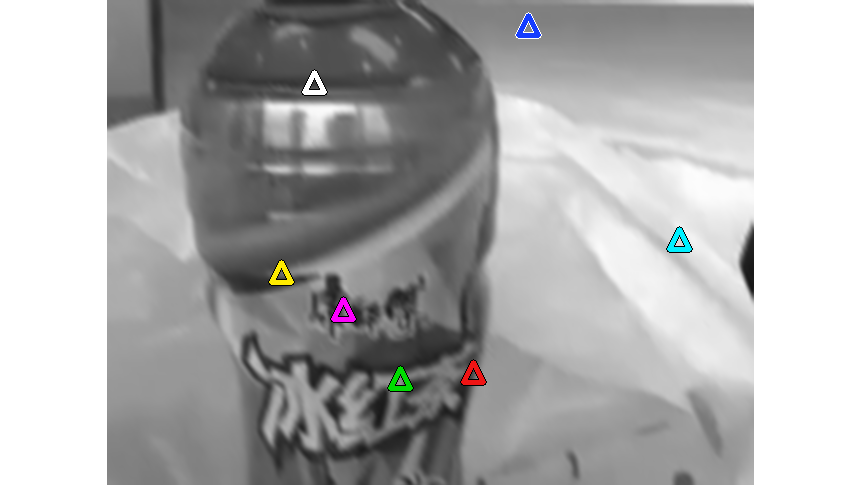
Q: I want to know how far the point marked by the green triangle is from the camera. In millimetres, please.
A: 172
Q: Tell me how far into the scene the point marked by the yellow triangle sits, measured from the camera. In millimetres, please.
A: 162
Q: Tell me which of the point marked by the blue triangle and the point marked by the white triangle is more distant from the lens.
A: point marked by the blue triangle
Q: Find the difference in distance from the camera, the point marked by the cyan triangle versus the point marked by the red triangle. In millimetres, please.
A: 78
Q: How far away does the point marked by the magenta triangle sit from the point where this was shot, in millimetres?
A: 163
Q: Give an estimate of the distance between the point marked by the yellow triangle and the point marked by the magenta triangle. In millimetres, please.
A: 13
